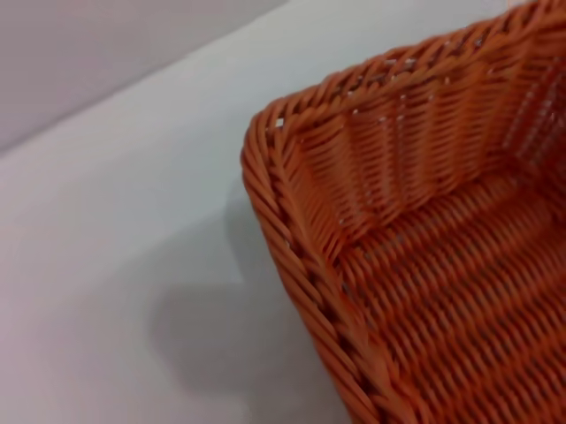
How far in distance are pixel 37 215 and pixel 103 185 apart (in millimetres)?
45

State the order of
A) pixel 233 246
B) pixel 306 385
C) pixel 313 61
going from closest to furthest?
pixel 306 385
pixel 233 246
pixel 313 61

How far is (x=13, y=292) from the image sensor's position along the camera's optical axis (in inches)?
12.60

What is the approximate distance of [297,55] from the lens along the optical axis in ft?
1.26

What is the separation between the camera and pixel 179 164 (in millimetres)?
351

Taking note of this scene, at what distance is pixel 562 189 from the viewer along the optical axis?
317 millimetres

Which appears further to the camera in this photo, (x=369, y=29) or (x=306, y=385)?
(x=369, y=29)

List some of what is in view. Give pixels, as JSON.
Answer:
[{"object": "orange basket", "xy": [416, 266]}]

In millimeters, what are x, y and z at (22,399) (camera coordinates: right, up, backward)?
(-136, -99, -290)

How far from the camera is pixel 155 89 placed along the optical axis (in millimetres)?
378

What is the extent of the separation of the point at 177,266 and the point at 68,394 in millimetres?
89

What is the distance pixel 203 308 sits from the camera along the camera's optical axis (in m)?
0.31

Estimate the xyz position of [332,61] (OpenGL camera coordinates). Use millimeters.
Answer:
(39, 108, -380)

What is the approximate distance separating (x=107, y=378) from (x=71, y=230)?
0.319ft

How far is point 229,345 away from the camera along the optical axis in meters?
0.29

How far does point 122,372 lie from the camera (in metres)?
0.29

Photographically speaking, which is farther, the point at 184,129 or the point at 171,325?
the point at 184,129

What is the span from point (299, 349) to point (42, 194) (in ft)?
0.63
